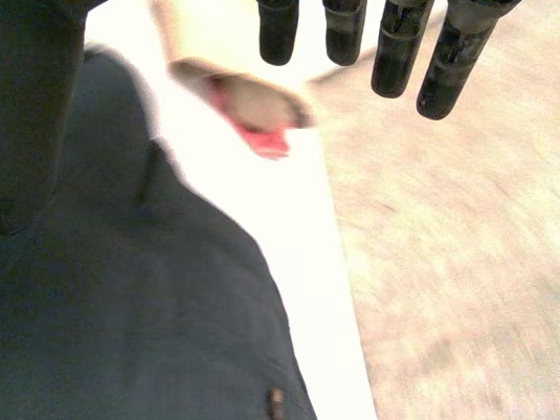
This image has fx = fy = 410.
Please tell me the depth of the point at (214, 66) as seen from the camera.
approximately 0.370 m
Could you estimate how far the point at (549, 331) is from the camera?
approximately 0.513 m
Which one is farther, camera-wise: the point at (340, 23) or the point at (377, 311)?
the point at (377, 311)
